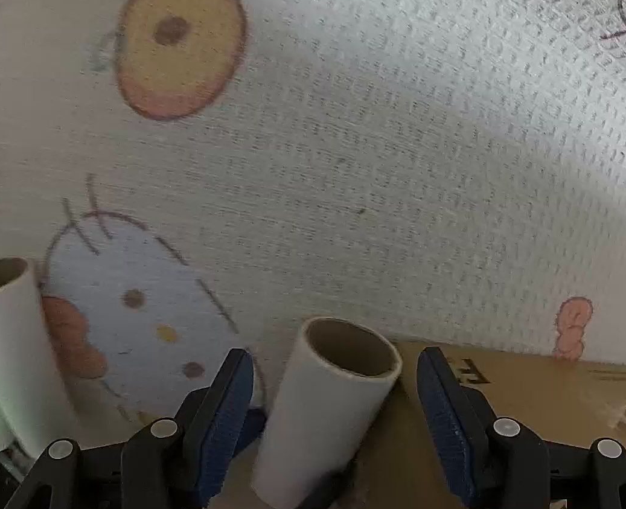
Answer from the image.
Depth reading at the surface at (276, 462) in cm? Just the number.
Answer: 16.1
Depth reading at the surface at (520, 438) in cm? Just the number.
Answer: 7.2
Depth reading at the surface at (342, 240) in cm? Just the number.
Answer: 15.9
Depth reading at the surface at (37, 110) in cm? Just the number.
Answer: 14.4
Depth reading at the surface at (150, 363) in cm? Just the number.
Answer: 19.5
